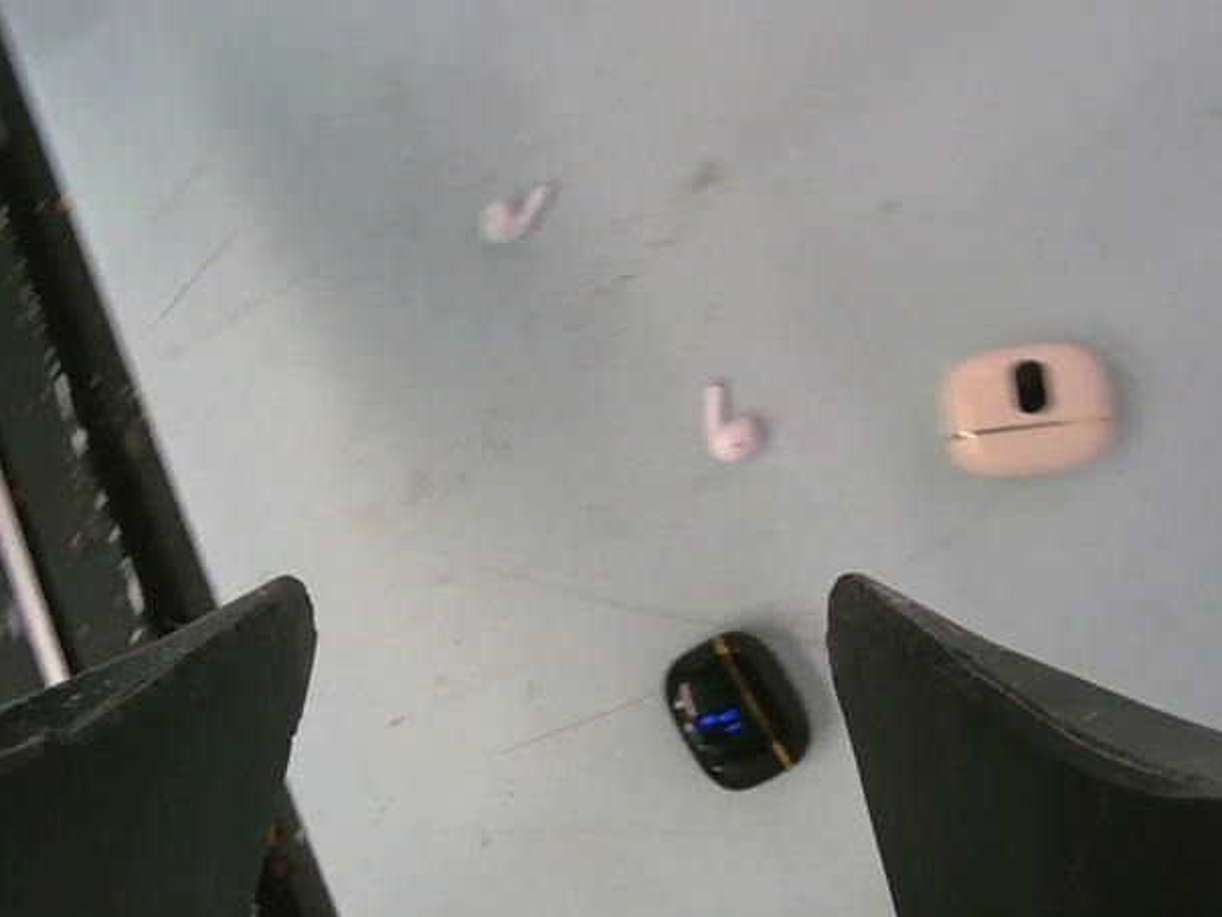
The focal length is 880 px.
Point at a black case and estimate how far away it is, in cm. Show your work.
Location: (735, 709)
Edge pixels: (700, 644), (775, 776)
Size in pixels = √((775 - 700)² + (776 - 644)²) = 152 px
True size ≈ 5.2 cm
Depth = focal length × true size / size in pixels = 880 × 5.2 / 152 = 30.1 cm
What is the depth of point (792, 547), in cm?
32.9
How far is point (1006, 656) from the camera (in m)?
0.103
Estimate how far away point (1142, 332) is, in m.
0.309
